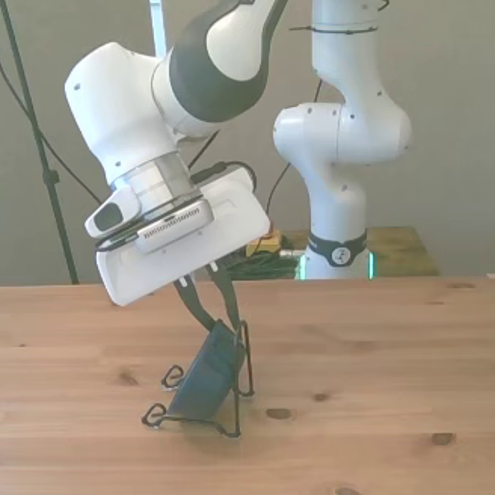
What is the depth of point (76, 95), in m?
0.610
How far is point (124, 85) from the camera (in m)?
0.609
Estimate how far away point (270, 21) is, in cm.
61.4
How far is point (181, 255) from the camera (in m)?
0.662
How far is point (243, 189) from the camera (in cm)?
65.8
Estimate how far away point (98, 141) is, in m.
0.618
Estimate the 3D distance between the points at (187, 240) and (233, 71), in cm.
18.3
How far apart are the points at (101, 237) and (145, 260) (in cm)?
5.3
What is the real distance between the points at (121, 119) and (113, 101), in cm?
1.9
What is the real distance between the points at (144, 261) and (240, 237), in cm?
11.1
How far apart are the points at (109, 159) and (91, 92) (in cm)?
6.7
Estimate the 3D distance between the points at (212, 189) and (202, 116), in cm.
7.8
